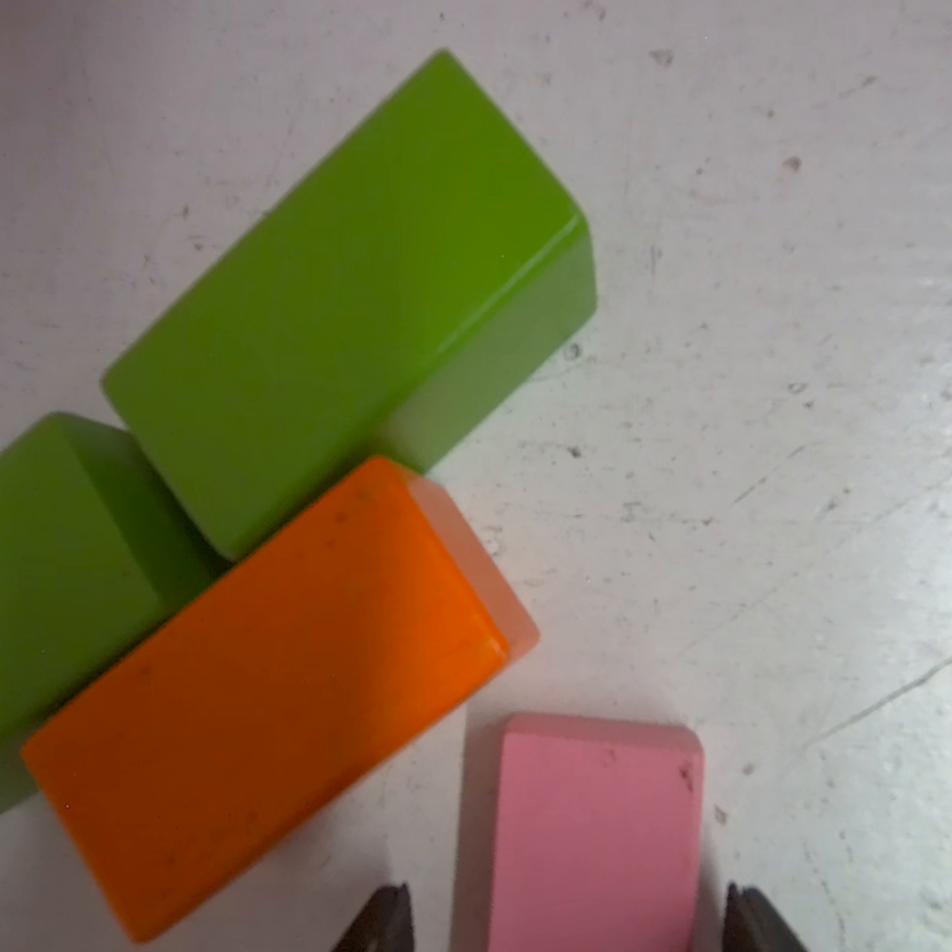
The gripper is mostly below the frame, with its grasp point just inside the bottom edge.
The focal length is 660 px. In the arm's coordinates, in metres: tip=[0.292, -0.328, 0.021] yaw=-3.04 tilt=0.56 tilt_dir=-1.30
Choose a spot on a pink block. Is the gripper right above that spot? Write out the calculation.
Pink block: pixel (593, 820)
Spot straight below the gripper: (562, 926)
Offset right in the picture ≈ 0.006 m
Offset up in the picture ≈ 0.016 m
Picture right, in the arm's axes = (cos(yaw), sin(yaw)) = (cos(-3.04), sin(-3.04)) = (-0.995, -0.101)
Picture up, in the arm's axes = (-sin(yaw), cos(yaw)) = (0.101, -0.995)
Move = offset right × picture right + offset up × picture up = 0.006 × (-0.995, -0.101) + 0.016 × (0.101, -0.995) = (-0.004, -0.017) m
New position = tip + move = (0.292, -0.328) + (-0.004, -0.017) = (0.288, -0.345) m
Length of the move = √((-0.004)² + (-0.017)²) = 0.017 m
Lined up (within 0.02 m)? 0.017 < 0.02, so yes
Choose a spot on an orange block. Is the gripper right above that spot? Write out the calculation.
Orange block: pixel (268, 687)
Spot straight below the gripper: (562, 926)
Offset right in the picture ≈ -0.034 m
Offset up in the picture ≈ 0.035 m
Picture right, in the arm's axes = (cos(yaw), sin(yaw)) = (cos(-3.04), sin(-3.04)) = (-0.995, -0.101)
Picture up, in the arm's axes = (-sin(yaw), cos(yaw)) = (0.101, -0.995)
Move = offset right × picture right + offset up × picture up = -0.034 × (-0.995, -0.101) + 0.035 × (0.101, -0.995) = (0.037, -0.031) m
New position = tip + move = (0.292, -0.328) + (0.037, -0.031) = (0.329, -0.359) m
Length of the move = √(0.037² + (-0.031)²) = 0.048 m
Lined up (within 0.02 m)? 0.048 ≥ 0.02, so no
